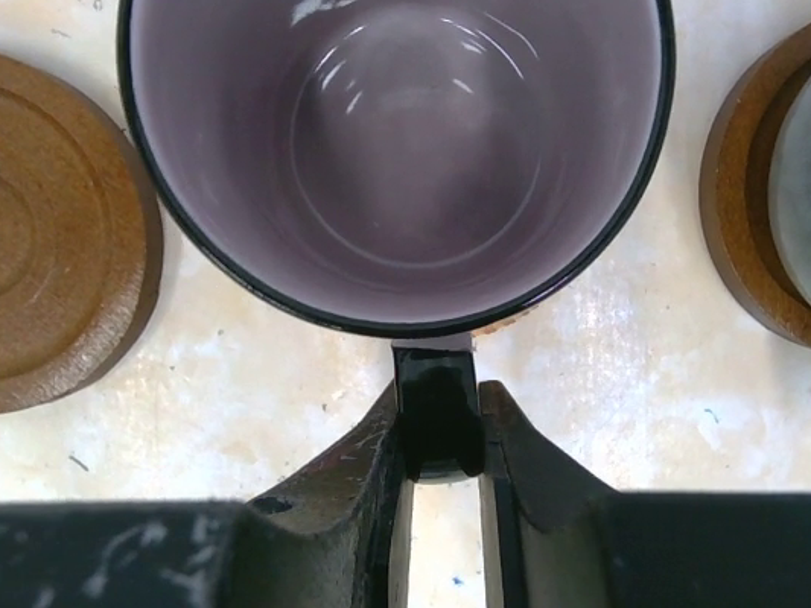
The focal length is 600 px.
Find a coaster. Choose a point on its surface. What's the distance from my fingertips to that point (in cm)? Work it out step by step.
Where the fingertips would meet: at (451, 393), depth: about 14.9 cm
Coaster: at (69, 212), depth: about 17.7 cm
Ahead = object depth - fingertip depth = 17.7 - 14.9 = 2.8 cm
Right of the fingertips: about -11.5 cm
Down from the fingertips: about -5.0 cm
Total distance = sqrt(ahead^2 + right^2 + down^2) = sqrt(2.8^2 + (-11.5)^2 + (-5.0)^2) = 12.8 cm
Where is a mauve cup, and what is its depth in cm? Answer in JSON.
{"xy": [403, 133], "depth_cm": 16.8}
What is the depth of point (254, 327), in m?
0.19
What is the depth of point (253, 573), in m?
0.03
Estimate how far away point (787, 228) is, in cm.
15.4
